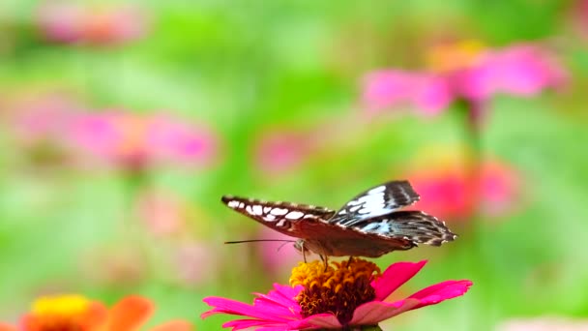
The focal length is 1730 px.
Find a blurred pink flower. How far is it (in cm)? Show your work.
Location: (465, 77)
Edge pixels: (363, 93), (560, 66)
Apparent size = √((560 − 363)² + (93 − 66)²) = 199 px
Real size ≈ 7.5 cm
Depth = focal length × real size / apparent size = 1730 × 7.5 / 199 = 65.2 cm
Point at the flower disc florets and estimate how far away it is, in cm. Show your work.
Location: (335, 286)
Edge pixels: (291, 285), (380, 275)
Apparent size = √((380 − 291)² + (285 − 275)²) = 90 px
Real size ≈ 2.2 cm
Depth = focal length × real size / apparent size = 1730 × 2.2 / 90 = 42.3 cm
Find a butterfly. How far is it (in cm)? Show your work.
Location: (351, 223)
Edge pixels: (221, 199), (455, 236)
Apparent size = √((455 − 221)² + (236 − 199)²) = 237 px
Real size ≈ 5.6 cm
Depth = focal length × real size / apparent size = 1730 × 5.6 / 237 = 40.9 cm
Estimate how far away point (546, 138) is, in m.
0.852
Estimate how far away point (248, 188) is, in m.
0.764
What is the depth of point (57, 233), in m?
0.860
